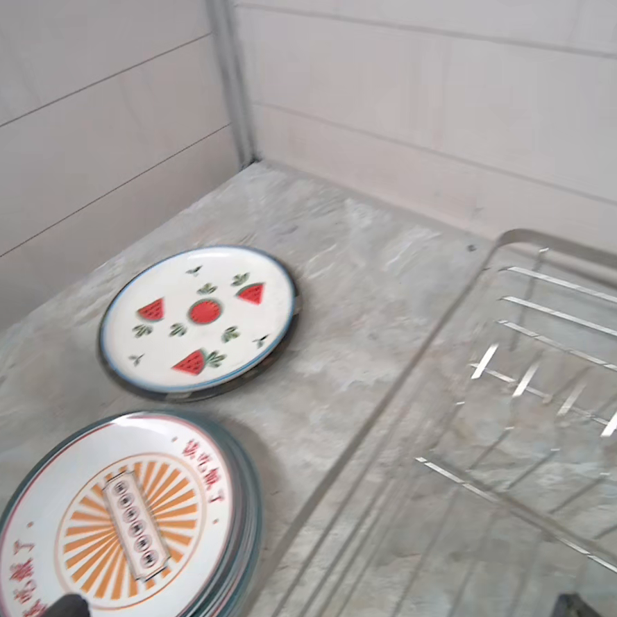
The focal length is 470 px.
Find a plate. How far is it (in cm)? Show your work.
Location: (200, 318)
Edge pixels: (102, 364), (294, 283)
Size in the image = √((294 − 102)² + (364 − 283)²) = 208 px
Actual size ≈ 21.3 cm
Depth = focal length × actual size / size in the image = 470 × 21.3 / 208 = 48.1 cm
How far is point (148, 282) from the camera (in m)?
0.556
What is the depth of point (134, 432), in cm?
41.3
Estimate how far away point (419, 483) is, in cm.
39.0
